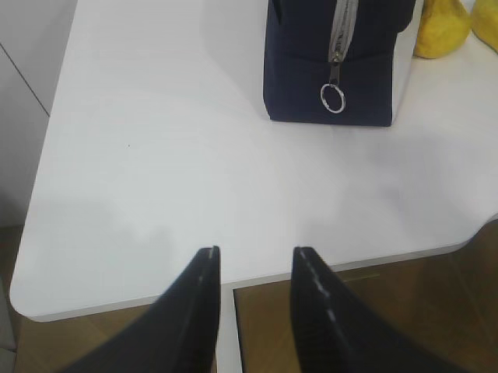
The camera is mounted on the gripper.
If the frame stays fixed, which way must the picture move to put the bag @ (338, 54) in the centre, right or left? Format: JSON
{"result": "left"}
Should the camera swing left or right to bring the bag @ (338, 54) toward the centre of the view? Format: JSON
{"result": "right"}
